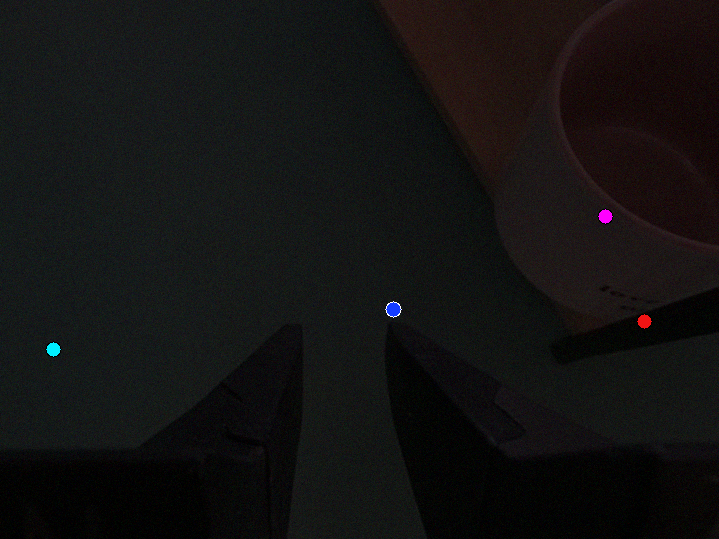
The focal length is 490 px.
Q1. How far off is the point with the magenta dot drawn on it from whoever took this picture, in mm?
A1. about 149 millimeters

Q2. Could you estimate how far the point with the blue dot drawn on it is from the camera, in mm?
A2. about 287 millimeters

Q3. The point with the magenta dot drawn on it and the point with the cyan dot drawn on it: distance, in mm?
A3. about 312 millimeters

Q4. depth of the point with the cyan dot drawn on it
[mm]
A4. about 294 millimeters

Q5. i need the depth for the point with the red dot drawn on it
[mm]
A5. about 174 millimeters

